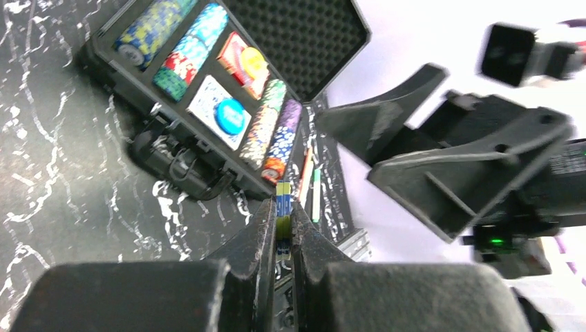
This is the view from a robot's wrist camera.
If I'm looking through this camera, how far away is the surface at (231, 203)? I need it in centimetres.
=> That's 48.3 centimetres.
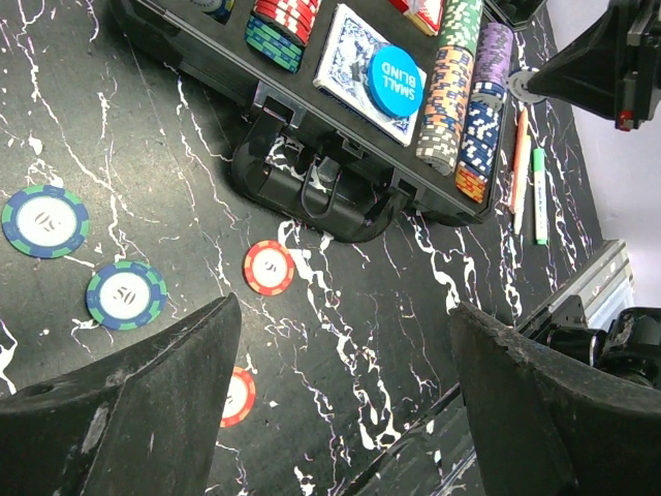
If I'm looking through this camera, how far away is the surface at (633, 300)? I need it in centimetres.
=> That's 72.7 centimetres.
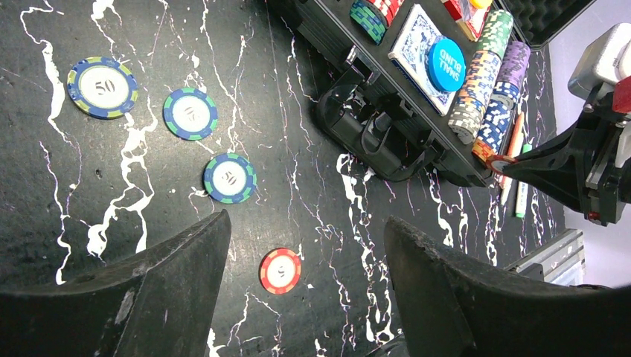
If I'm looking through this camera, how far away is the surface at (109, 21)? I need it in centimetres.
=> That's 21.7 centimetres.
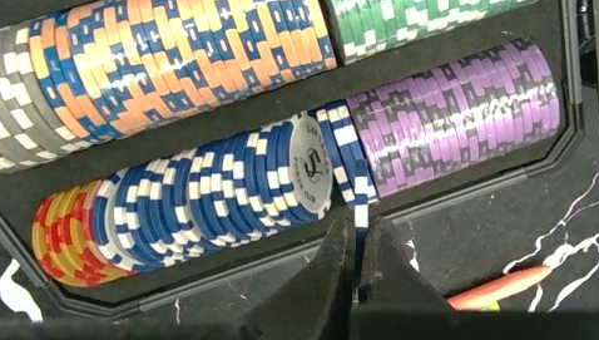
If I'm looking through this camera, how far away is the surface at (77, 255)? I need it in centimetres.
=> That's 18.9 centimetres.
